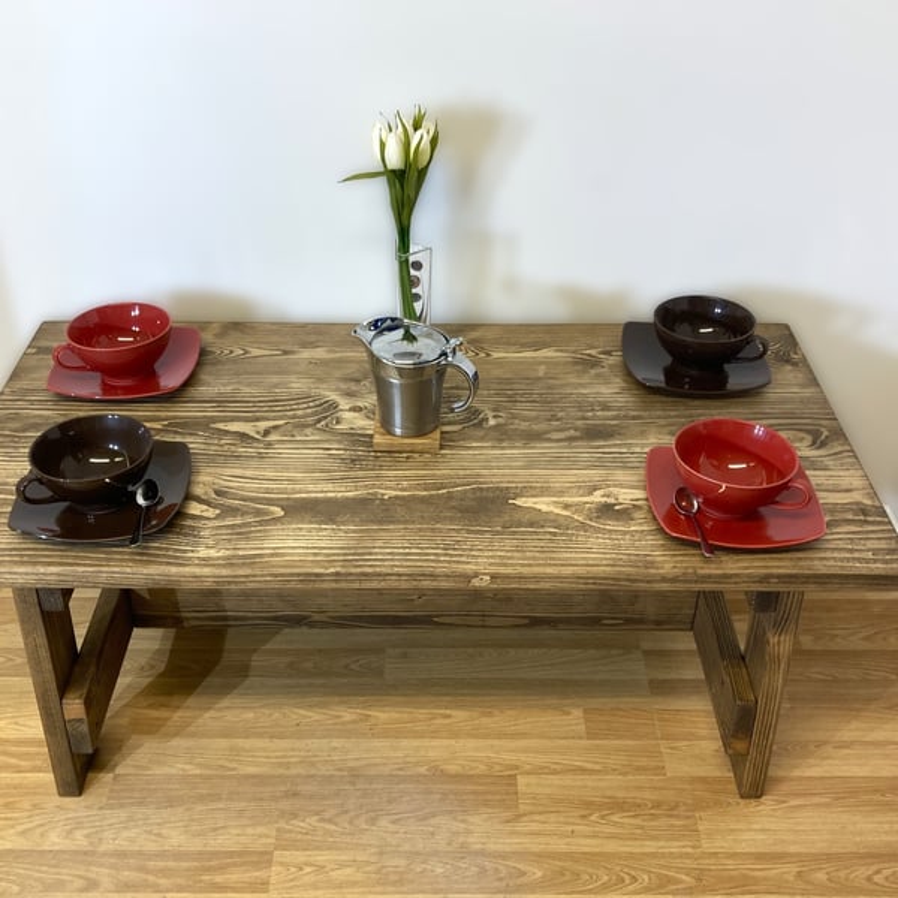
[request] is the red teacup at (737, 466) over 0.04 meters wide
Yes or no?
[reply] yes
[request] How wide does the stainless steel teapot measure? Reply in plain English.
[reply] The stainless steel teapot is approximately 0.12 meters in width.
